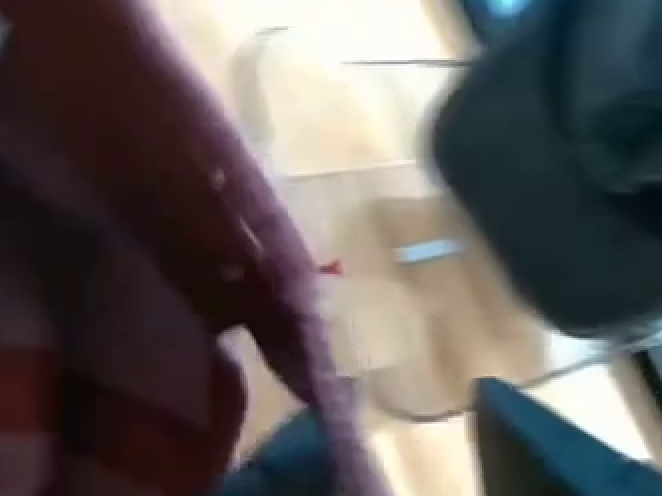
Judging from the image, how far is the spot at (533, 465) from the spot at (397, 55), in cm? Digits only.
40.7
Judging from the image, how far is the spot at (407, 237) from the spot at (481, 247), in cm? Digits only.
5.1
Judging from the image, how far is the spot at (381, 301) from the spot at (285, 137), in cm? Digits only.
11.1
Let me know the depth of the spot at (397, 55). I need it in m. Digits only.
0.451
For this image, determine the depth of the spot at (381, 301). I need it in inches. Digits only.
13.9
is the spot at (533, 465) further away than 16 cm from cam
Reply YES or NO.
NO
